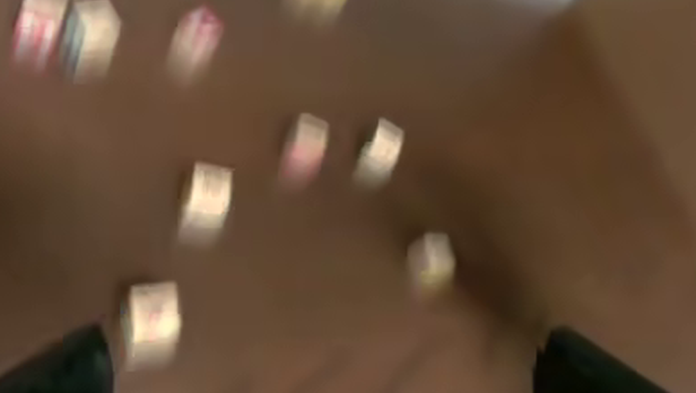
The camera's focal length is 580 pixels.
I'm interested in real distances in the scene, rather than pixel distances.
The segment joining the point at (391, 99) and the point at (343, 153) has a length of 5.3 in.
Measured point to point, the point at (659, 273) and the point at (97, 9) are 31.3 in apart.
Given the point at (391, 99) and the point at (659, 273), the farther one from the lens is the point at (659, 273).
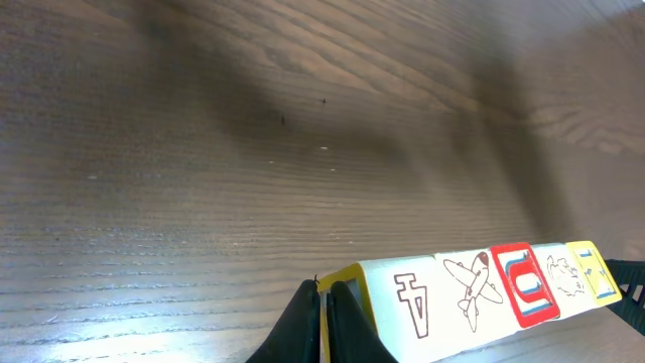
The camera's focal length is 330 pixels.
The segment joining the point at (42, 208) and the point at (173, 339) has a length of 3.8 in.
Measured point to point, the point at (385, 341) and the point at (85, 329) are 6.6 in apart.
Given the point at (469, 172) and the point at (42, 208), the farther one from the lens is the point at (469, 172).
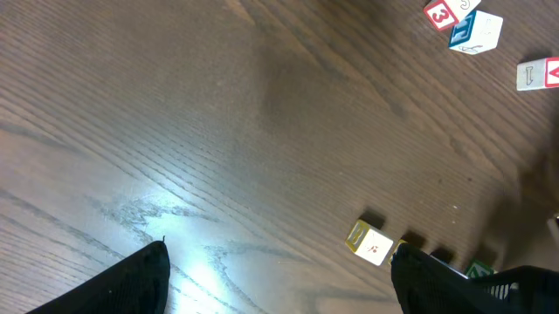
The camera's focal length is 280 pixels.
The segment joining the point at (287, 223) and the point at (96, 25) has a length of 10.0 in.
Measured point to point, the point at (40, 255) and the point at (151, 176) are 4.9 in apart.
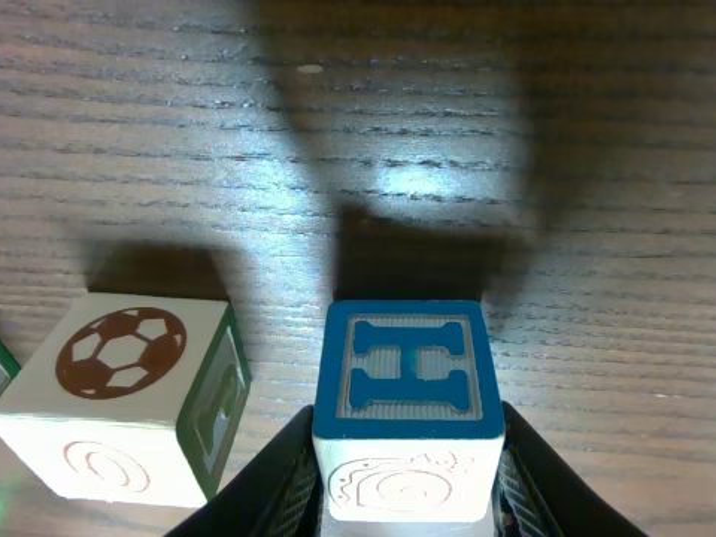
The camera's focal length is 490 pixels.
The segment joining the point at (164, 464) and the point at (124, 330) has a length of 1.0 in.
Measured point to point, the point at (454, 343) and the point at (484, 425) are 0.6 in apart.
